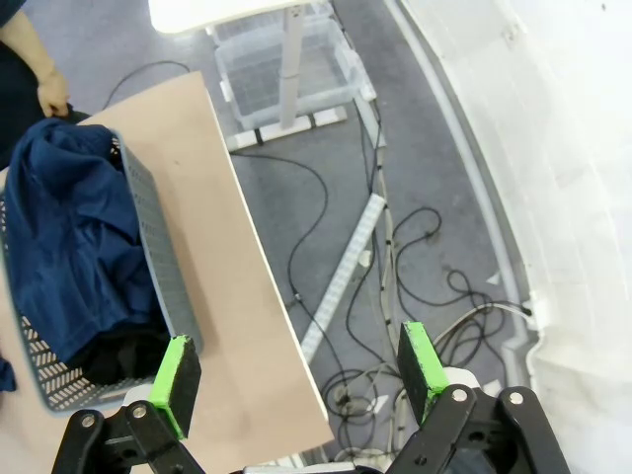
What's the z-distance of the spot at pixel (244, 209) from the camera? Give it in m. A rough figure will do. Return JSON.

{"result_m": 0.48}

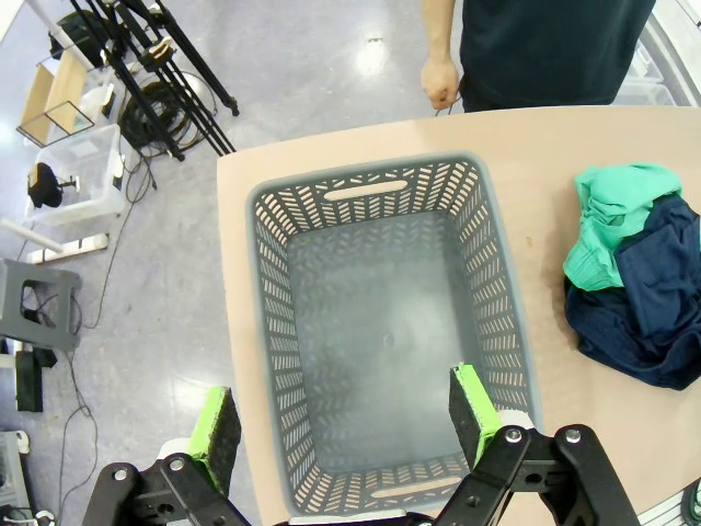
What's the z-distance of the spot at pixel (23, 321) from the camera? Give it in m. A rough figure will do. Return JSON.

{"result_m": 1.08}

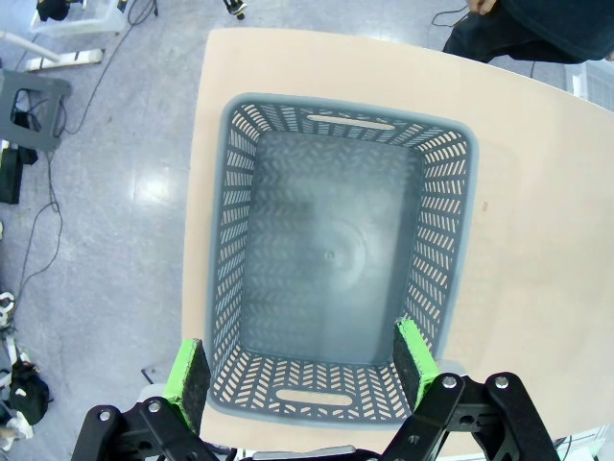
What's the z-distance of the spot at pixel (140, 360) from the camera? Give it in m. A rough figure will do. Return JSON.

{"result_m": 1.39}

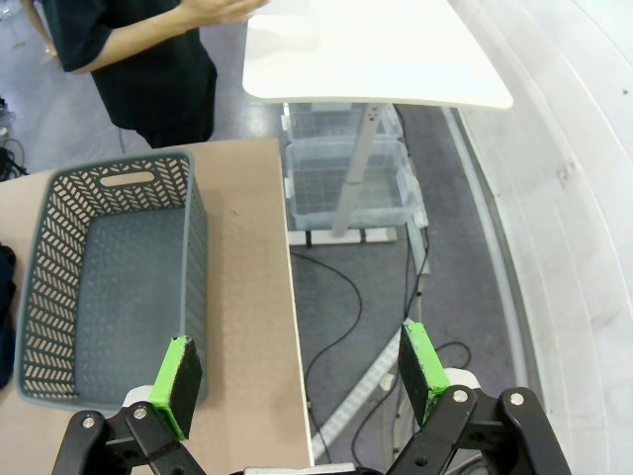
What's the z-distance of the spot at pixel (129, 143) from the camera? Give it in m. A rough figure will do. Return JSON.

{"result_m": 1.62}

